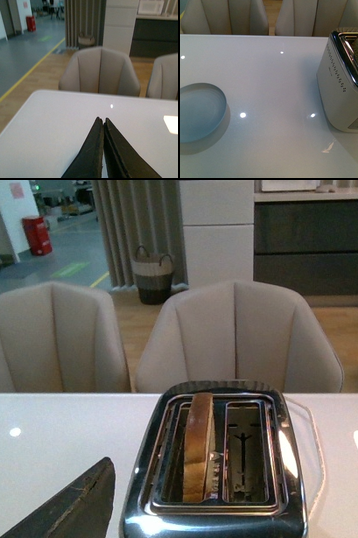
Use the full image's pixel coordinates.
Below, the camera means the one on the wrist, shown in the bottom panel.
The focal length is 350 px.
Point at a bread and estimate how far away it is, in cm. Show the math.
Position in the image: (200, 442)
Edges: (184, 446), (208, 448)
Size in pixels = √((208 - 184)² + (448 - 446)²) = 24 px
Physical size ≈ 2.1 cm
Distance = focal length × physical size / size in pixels = 350 × 2.1 / 24 = 30.6 cm
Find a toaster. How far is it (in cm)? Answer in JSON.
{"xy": [212, 531], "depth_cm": 26.4}
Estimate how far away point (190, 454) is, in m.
0.298
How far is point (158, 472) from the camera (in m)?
0.320
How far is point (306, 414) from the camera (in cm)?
70.3
